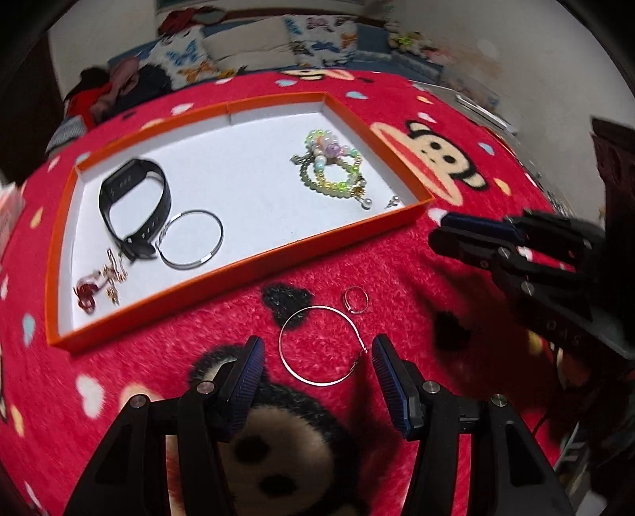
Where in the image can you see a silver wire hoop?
(320, 345)

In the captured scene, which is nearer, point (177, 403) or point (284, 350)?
point (177, 403)

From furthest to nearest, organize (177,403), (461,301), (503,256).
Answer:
1. (461,301)
2. (503,256)
3. (177,403)

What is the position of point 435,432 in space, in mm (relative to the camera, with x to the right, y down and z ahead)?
(34, 46, 55)

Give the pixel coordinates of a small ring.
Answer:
(356, 300)

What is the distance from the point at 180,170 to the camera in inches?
7.06

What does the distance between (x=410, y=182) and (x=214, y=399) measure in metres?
0.20

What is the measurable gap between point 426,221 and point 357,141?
0.11 meters

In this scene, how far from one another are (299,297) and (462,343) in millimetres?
122

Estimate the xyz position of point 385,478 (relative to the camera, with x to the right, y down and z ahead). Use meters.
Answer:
(0.040, 0.120, 0.104)

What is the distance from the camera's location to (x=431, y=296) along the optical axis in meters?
0.17

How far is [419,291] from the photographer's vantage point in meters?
0.17

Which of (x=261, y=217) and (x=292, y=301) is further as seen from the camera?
(x=261, y=217)

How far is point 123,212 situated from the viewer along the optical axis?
0.501ft

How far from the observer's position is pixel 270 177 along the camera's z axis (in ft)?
0.62

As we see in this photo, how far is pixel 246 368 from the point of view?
91 millimetres

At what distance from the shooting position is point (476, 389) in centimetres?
13.3

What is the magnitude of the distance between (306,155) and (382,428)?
224mm

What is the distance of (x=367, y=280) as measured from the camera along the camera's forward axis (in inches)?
6.43
